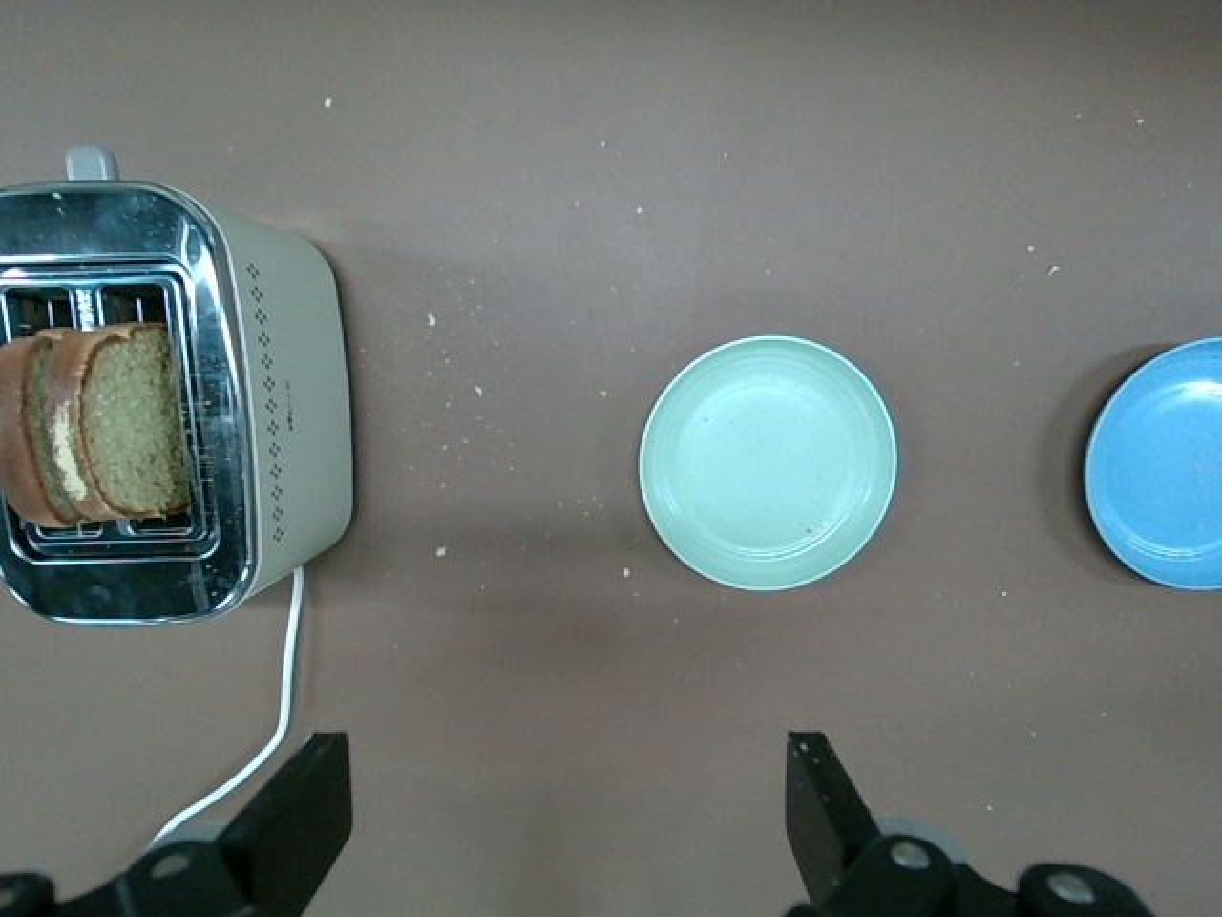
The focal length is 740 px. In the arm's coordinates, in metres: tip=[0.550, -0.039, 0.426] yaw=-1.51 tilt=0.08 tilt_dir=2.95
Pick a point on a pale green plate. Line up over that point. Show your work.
Pale green plate: pixel (770, 438)
Where the gripper would land: (615, 454)
Error right in the image ≈ 0.122 m
Error up in the image ≈ 0.011 m
Image right, in the arm's axes = (cos(yaw), sin(yaw)) = (cos(-1.51), sin(-1.51)) = (0.061, -0.998)
Image up, in the arm's axes = (-sin(yaw), cos(yaw)) = (0.998, 0.061)
Move = error right × image right + error up × image up = 0.122 × (0.061, -0.998) + 0.011 × (0.998, 0.061) = (0.018, -0.121) m
Goal = tip + move = (0.550, -0.039) + (0.018, -0.121) = (0.568, -0.160) m
Length of the move = √(0.018² + (-0.121)²) = 0.122 m
Lined up already (within 0.02 m)? 0.122 ≥ 0.02, so no
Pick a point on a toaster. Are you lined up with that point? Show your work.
Toaster: pixel (100, 249)
Where the gripper would land: (615, 454)
Error right in the image ≈ -0.270 m
Error up in the image ≈ 0.142 m
Image right, in the arm's axes = (cos(yaw), sin(yaw)) = (cos(-1.51), sin(-1.51)) = (0.061, -0.998)
Image up, in the arm's axes = (-sin(yaw), cos(yaw)) = (0.998, 0.061)
Move = error right × image right + error up × image up = -0.270 × (0.061, -0.998) + 0.142 × (0.998, 0.061) = (0.125, 0.278) m
Goal = tip + move = (0.550, -0.039) + (0.125, 0.278) = (0.675, 0.239) m
Length of the move = √(0.125² + 0.278²) = 0.305 m
Lined up (within 0.02 m)? 0.305 ≥ 0.02, so no
